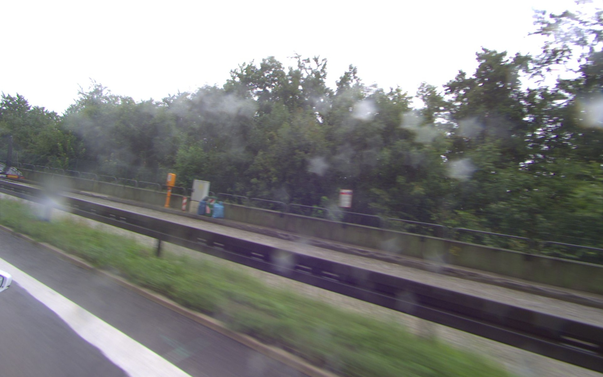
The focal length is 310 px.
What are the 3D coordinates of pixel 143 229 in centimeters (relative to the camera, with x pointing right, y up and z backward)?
(-249, -48, -485)

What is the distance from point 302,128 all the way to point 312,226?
726 cm

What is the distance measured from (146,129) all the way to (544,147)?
29.9 m

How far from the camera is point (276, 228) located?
12930 millimetres

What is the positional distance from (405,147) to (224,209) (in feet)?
29.9

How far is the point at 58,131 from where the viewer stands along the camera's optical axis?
106 feet

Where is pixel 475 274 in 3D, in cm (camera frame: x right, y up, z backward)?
(473, -206, -851)

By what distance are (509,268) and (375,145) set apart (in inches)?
341

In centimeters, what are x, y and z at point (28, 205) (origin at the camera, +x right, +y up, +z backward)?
(-725, -22, -818)

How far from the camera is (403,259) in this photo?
9514 millimetres

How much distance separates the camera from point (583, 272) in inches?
312

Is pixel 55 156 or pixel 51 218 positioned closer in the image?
pixel 51 218

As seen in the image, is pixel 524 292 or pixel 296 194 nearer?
pixel 524 292

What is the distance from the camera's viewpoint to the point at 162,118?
2547 cm

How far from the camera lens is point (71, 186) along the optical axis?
2101cm

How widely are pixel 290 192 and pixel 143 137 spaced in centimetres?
1377

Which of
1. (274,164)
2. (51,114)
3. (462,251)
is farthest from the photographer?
(51,114)

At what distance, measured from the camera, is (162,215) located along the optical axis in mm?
14195

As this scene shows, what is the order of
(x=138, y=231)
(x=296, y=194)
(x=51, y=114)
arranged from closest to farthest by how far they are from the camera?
(x=138, y=231)
(x=296, y=194)
(x=51, y=114)

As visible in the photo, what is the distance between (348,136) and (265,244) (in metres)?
8.89

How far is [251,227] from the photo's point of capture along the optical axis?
1267 centimetres

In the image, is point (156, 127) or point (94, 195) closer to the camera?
point (94, 195)

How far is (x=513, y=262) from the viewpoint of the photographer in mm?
8694
